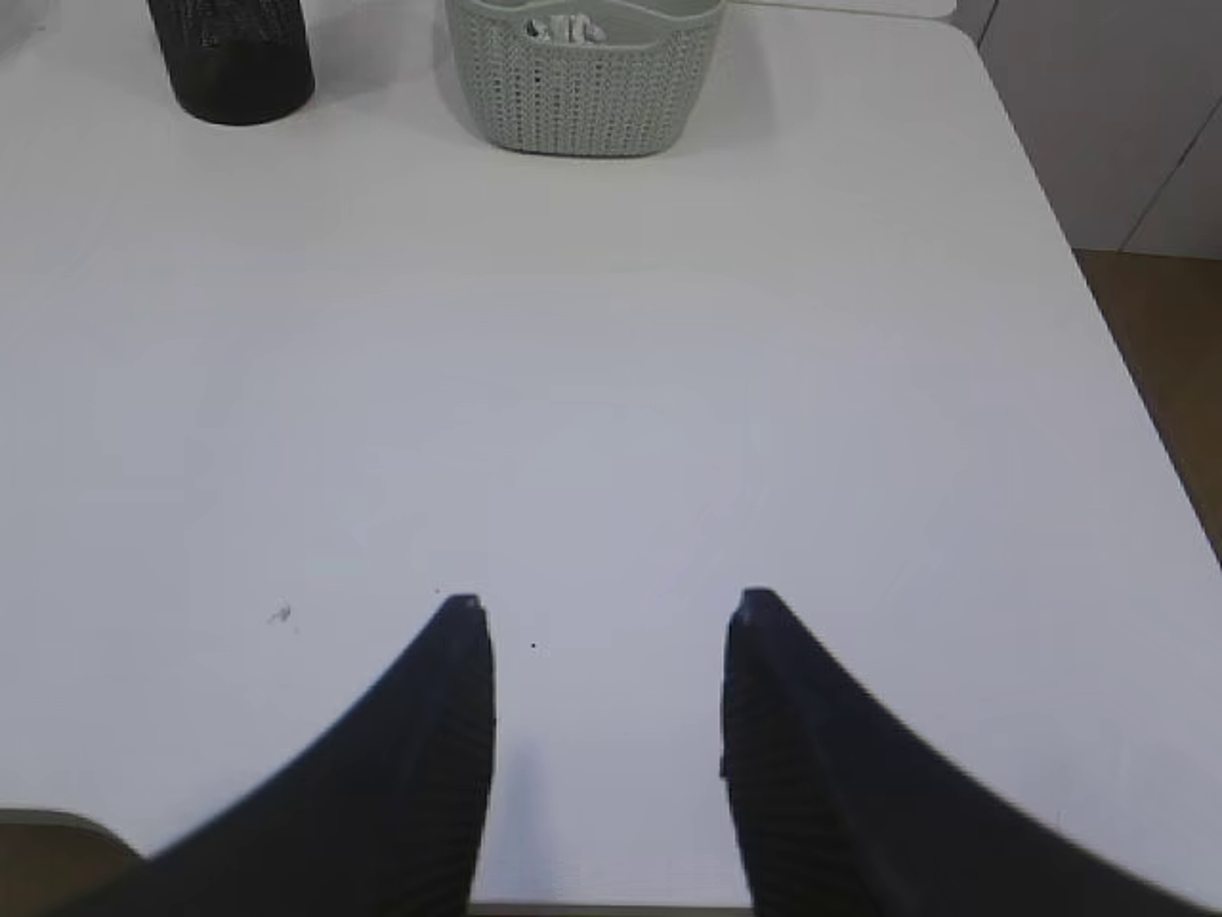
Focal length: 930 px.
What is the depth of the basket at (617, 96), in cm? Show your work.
Actual size ≈ 13.3 cm
Opposite edges: (461, 78), (703, 78)
Apparent size = 703 - 461 = 242 px
Distance from the camera = focal length × actual size / apparent size = 930 × 13.3 / 242 = 51.1 cm
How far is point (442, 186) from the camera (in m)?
0.522
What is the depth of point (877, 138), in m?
0.585
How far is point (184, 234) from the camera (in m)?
0.477
